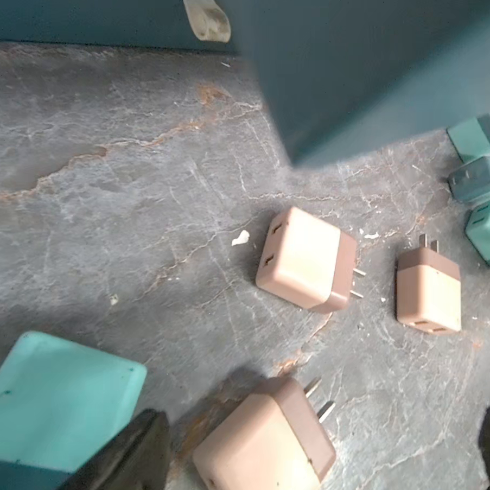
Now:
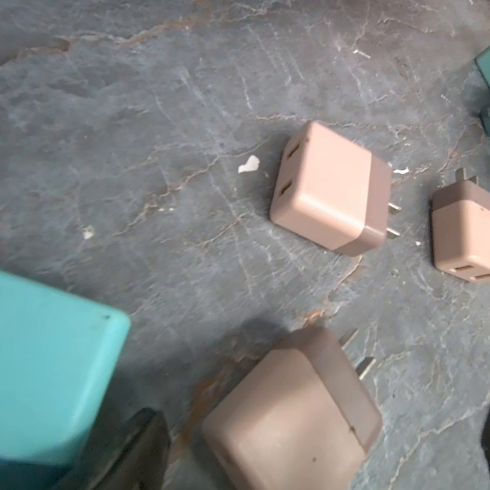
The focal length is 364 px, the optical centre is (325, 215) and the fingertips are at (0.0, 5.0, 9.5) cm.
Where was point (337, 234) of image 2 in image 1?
[309, 298]
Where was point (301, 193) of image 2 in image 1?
[280, 268]
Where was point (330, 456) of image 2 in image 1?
[290, 482]
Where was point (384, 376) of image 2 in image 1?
[345, 416]
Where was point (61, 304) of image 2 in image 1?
[99, 360]
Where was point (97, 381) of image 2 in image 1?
[123, 417]
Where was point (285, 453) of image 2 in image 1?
[256, 478]
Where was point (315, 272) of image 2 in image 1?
[290, 327]
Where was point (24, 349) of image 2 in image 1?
[76, 395]
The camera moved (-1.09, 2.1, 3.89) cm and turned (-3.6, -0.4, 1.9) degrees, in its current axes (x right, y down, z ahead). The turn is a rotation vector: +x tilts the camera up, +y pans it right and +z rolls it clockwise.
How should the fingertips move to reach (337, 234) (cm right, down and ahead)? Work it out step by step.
Same point in image 1: (309, 298)
Lens distortion: small, but non-square pixels can throw off triangulation
Estimated depth: about 15.0 cm
Right of the camera = (x - centre x) * depth / focal length = (337 - 325) * 15.0 / 364 = 0.5 cm
Down from the camera = (y - centre y) * depth / focal length = (234 - 215) * 15.0 / 364 = 0.8 cm
Offset = (right, down, depth) - fingertips = (0.5, 0.8, 15.0) - (0.0, 5.0, 9.5) = (0.5, -4.2, 5.5) cm
Between the fingers? no
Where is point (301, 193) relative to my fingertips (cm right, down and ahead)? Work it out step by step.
Same point in image 1: (280, 268)
Lens distortion: small, but non-square pixels can throw off triangulation
Estimated depth: about 13.6 cm
Right of the camera = (x - centre x) * depth / focal length = (301 - 325) * 13.6 / 364 = -0.9 cm
Down from the camera = (y - centre y) * depth / focal length = (193 - 215) * 13.6 / 364 = -0.8 cm
Offset = (right, down, depth) - fingertips = (-0.9, -0.8, 13.6) - (0.0, 5.0, 9.5) = (-0.9, -5.8, 4.1) cm
Between the fingers? no
